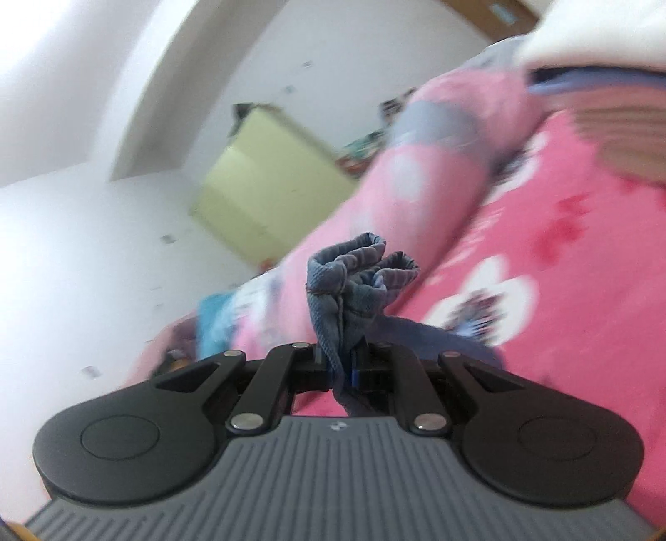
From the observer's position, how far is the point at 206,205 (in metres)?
2.38

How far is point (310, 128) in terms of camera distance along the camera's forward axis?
7.942 ft

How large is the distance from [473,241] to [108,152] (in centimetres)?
277.0

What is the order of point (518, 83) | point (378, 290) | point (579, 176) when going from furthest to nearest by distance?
point (518, 83) > point (579, 176) > point (378, 290)

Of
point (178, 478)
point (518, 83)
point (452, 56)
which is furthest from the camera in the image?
point (452, 56)

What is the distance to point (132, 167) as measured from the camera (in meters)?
2.37

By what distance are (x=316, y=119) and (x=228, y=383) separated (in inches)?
102.15

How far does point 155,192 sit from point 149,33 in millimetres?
1409

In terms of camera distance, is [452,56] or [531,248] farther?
[452,56]

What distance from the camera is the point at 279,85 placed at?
2334mm

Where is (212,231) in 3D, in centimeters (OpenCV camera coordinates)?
(-106.2, -23.4, 247.9)

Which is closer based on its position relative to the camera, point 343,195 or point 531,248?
point 531,248

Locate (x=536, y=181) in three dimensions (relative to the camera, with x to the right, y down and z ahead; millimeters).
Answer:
(357, -140, 467)

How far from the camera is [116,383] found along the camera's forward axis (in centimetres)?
113.6

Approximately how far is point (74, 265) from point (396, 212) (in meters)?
1.89

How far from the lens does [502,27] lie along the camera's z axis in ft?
4.60

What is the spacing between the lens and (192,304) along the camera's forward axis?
187.2cm

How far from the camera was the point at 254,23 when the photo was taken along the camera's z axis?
212.6 centimetres

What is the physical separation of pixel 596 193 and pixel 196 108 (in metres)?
3.14

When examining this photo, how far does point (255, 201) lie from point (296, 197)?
0.32 meters

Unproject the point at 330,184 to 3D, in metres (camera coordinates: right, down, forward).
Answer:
(-0.053, -0.530, 2.192)

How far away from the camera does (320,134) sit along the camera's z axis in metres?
2.42
